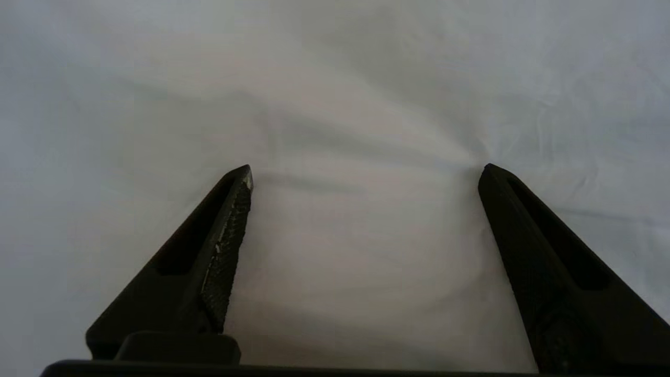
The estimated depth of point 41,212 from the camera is 0.118 m.
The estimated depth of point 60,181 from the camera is 0.119 m.
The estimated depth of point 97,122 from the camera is 0.122 m.
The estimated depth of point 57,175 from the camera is 0.120 m.
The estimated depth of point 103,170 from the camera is 0.120 m.
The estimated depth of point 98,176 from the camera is 0.120 m.
